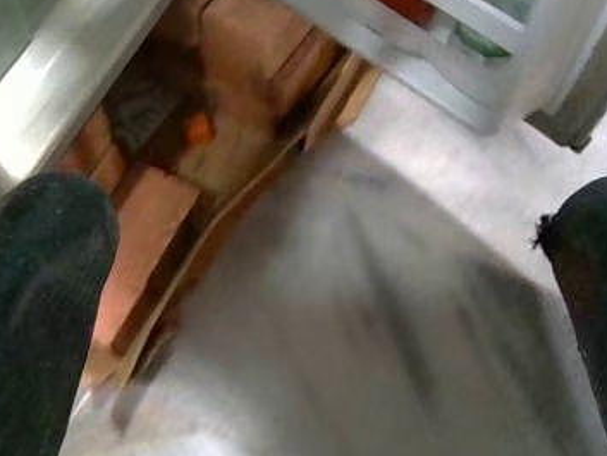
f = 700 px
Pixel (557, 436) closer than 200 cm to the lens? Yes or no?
Yes

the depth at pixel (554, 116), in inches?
The camera is 22 in from pixel (554, 116).

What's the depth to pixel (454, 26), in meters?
Around 0.52 m.

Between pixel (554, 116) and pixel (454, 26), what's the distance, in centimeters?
Roughly 12 cm in a straight line.

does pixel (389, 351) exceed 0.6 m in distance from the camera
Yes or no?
Yes

